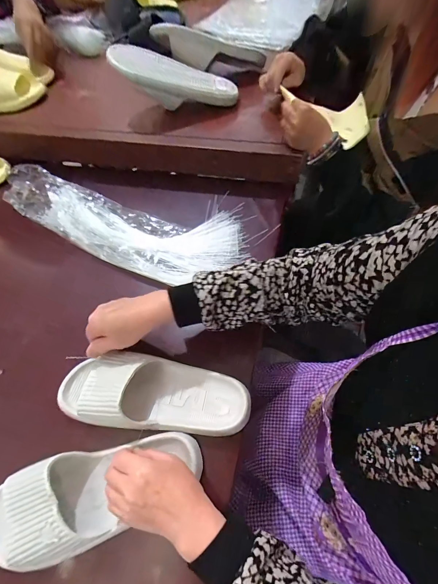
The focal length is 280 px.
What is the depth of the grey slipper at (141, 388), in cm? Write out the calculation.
Edges: (60, 384), (250, 404)
True span parallel to the image plane ~ 27.1 cm
Apparent span = sqrt((250 - 60)**2 + (404 - 384)**2) = 191 px
Distance = focal length * true span / apparent span = 280 * 27.1 / 191 = 39.7 cm
